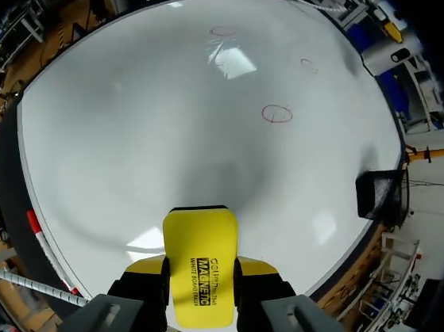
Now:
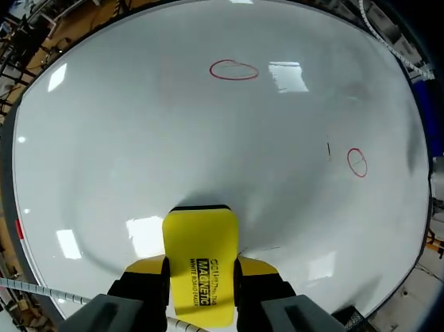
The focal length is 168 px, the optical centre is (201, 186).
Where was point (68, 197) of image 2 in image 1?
[119, 123]
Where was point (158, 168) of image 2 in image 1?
[204, 76]
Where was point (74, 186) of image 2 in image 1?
[126, 110]
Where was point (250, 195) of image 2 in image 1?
[261, 82]
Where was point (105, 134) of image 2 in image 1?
[153, 68]
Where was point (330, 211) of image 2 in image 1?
[308, 89]
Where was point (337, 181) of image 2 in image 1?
[303, 74]
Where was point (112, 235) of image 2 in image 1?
[178, 131]
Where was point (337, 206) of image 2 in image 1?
[311, 87]
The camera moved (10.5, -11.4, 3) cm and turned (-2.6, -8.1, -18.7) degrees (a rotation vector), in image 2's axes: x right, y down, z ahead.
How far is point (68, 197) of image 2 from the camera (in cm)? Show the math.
Match in image 1: (119, 123)
Lens distortion: too large to triangulate
Depth by eye ≈ 14.0 cm
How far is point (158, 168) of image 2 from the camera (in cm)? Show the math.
Match in image 1: (204, 76)
Lens distortion: too large to triangulate
Depth by eye ≈ 13.1 cm
